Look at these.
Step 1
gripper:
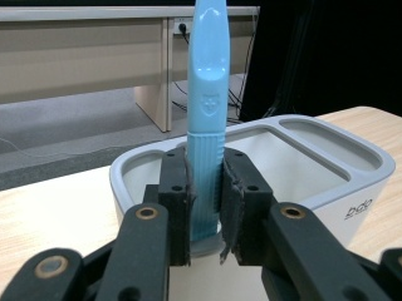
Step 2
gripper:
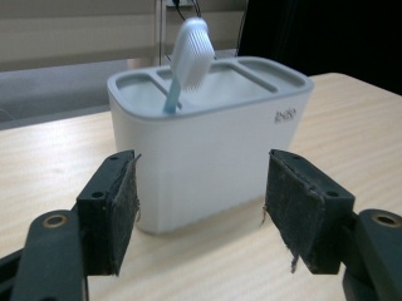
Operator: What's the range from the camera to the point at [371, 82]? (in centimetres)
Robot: 110 centimeters
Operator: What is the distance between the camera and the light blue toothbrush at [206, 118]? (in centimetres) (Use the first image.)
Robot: 9 centimeters
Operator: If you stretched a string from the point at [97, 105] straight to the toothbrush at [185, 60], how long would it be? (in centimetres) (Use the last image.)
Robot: 185 centimeters
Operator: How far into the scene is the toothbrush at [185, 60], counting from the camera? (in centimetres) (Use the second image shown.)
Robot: 11 centimeters
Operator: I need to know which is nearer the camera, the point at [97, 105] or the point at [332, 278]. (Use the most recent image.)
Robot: the point at [332, 278]
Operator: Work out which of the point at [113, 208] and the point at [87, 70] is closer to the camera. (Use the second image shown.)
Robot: the point at [113, 208]
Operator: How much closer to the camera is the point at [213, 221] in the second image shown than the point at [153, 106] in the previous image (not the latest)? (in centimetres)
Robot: 161 centimeters
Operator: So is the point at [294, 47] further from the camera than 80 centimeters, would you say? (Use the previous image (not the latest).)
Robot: yep
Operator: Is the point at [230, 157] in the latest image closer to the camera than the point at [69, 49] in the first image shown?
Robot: yep
